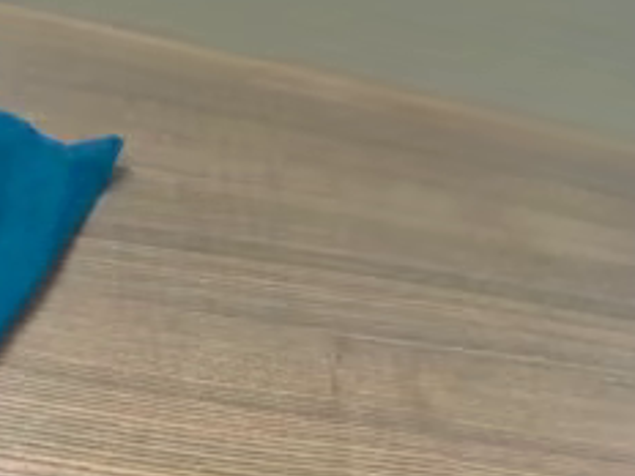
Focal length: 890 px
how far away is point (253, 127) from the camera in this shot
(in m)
0.531
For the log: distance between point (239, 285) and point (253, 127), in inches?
6.1
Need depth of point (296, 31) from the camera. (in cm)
60.8
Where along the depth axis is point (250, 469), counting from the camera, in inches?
12.7
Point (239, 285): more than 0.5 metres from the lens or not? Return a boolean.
false
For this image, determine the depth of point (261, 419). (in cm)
34.4
